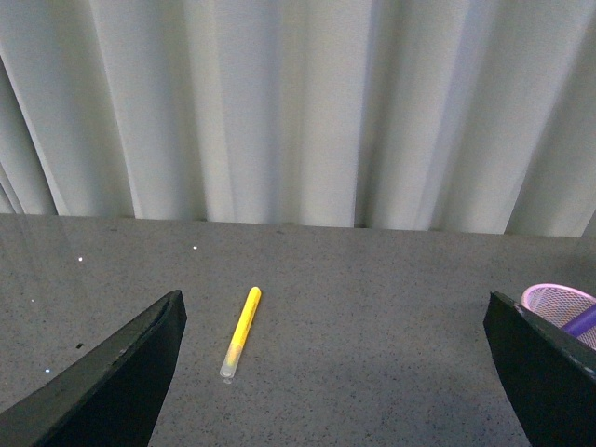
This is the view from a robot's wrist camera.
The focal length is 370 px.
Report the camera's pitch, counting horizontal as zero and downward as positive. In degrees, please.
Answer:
29 deg
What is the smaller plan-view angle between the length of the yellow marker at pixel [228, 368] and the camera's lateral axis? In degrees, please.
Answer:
81 deg
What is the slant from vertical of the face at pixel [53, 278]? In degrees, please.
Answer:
90 deg
